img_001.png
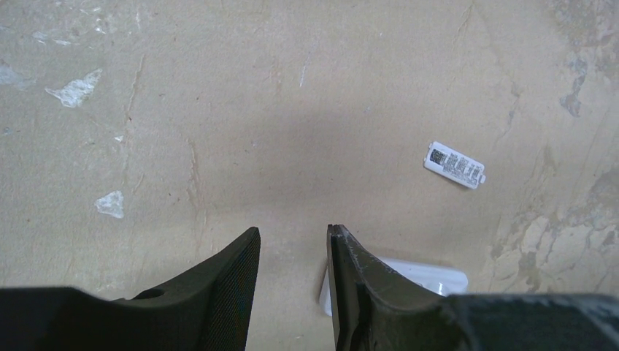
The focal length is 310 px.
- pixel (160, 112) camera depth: 19.9 centimetres.
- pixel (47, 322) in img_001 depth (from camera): 3.2 centimetres.
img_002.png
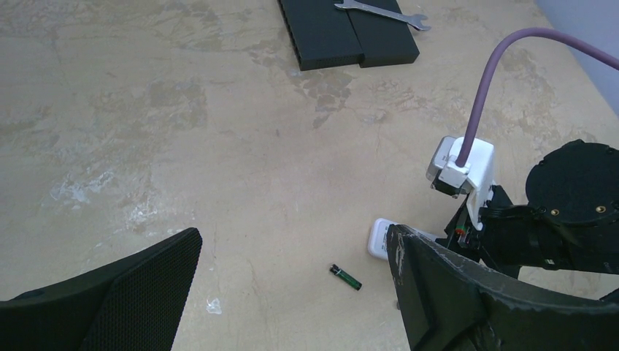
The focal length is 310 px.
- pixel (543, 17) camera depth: 65.2 centimetres.
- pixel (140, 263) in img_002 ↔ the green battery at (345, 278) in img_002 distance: 31.8 centimetres.
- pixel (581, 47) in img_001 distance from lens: 31.3 centimetres.
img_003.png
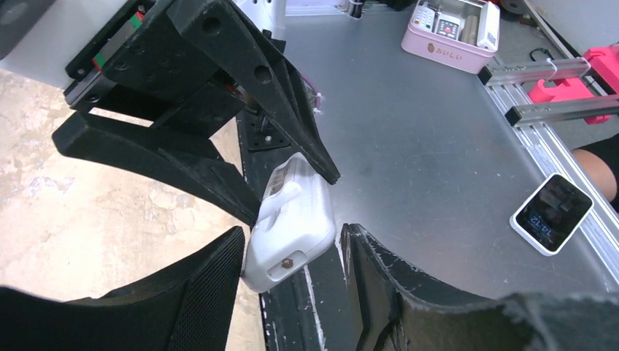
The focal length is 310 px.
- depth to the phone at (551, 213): 49.1 centimetres.
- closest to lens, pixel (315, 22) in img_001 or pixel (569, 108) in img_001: Pixel (315, 22) in img_001.
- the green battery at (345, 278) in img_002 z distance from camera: 38.2 centimetres.
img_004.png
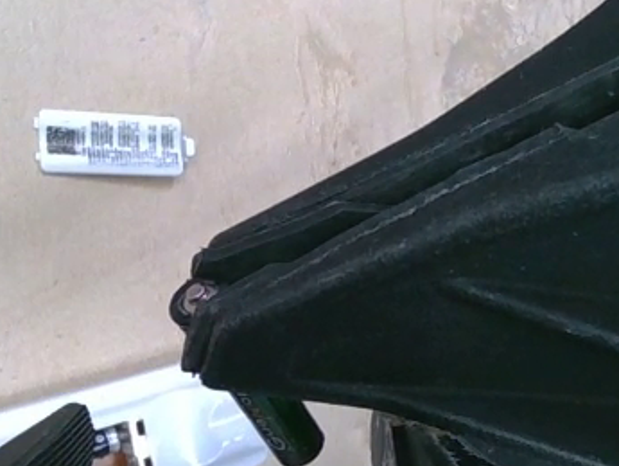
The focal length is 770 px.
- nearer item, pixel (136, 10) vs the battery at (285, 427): The battery at (285, 427).
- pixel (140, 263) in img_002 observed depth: 9.3 centimetres.
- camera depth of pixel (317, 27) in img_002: 49.0 centimetres.
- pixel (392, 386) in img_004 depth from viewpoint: 11.8 centimetres.
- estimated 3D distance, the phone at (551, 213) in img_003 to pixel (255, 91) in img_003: 53.8 centimetres.
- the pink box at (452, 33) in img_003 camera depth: 67.9 centimetres.
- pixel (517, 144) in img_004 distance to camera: 10.5 centimetres.
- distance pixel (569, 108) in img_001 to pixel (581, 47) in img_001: 6.1 centimetres.
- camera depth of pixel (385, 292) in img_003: 8.2 centimetres.
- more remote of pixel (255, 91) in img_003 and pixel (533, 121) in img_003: Pixel (533, 121) in img_003.
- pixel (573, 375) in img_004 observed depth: 12.3 centimetres.
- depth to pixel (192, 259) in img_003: 10.0 centimetres.
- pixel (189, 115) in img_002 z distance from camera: 42.5 centimetres.
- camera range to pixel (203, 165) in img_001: 21.0 centimetres.
